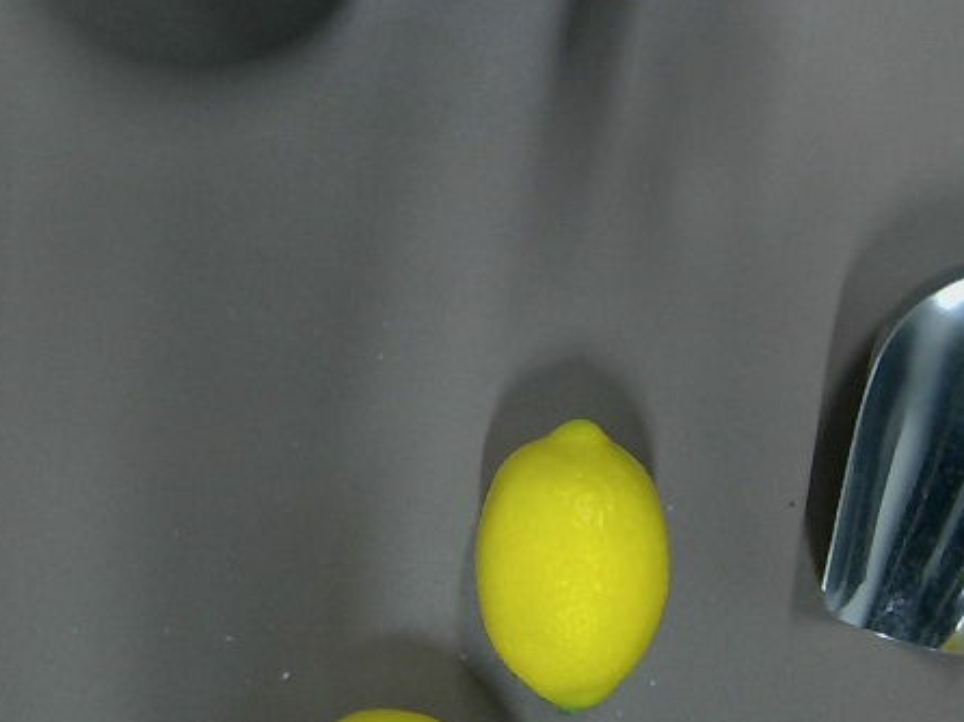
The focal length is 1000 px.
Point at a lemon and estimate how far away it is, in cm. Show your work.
Location: (569, 532)
Endpoints: (476, 565), (666, 565)
Apparent size = 666 - 476 = 190 px
True size ≈ 6.1 cm
Distance = focal length × true size / apparent size = 1000 × 6.1 / 190 = 32.1 cm
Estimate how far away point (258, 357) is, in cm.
36.8
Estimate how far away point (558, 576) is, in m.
0.309
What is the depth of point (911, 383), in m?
0.355
